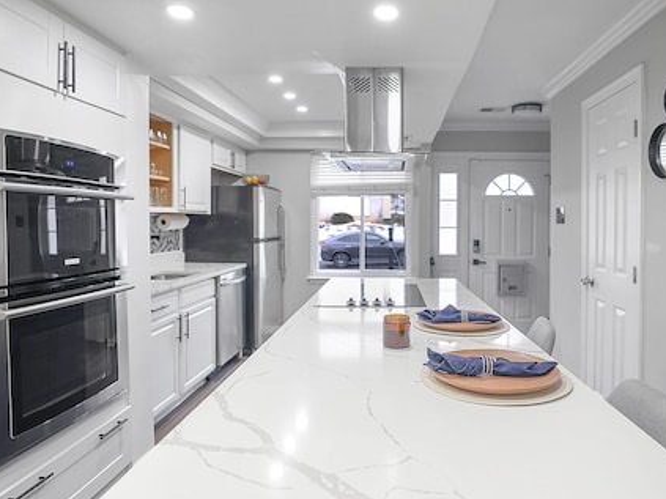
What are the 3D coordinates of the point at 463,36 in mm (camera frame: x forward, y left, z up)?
(2036, -615, 994)

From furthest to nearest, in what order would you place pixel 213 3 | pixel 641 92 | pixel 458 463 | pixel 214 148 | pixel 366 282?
pixel 214 148 > pixel 366 282 > pixel 641 92 > pixel 213 3 > pixel 458 463

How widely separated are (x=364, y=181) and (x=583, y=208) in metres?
2.66

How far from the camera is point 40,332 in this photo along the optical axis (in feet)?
6.07

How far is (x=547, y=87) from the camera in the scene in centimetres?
354

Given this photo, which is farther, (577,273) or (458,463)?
(577,273)

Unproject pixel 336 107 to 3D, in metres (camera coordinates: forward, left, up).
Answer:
(4.37, -0.05, 1.37)

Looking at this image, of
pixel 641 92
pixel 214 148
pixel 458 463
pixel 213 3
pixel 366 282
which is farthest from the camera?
pixel 214 148

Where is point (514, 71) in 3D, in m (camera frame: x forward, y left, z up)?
(3.26, -1.38, 1.35)

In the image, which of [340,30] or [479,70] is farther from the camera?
[479,70]

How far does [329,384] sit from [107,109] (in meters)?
1.81

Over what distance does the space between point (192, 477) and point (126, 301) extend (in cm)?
179

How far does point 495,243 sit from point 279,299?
2511mm

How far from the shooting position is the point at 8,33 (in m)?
1.72

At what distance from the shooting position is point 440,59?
7.64 ft

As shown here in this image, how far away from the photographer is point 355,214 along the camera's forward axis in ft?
17.9

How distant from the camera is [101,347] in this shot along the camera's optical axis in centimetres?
221

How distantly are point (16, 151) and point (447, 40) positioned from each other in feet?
5.92

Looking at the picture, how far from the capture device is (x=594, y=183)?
111 inches

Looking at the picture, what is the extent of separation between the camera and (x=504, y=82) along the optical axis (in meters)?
3.56

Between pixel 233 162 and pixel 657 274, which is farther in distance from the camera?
pixel 233 162

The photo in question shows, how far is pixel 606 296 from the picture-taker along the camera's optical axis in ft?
8.78

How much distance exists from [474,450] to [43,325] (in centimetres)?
170
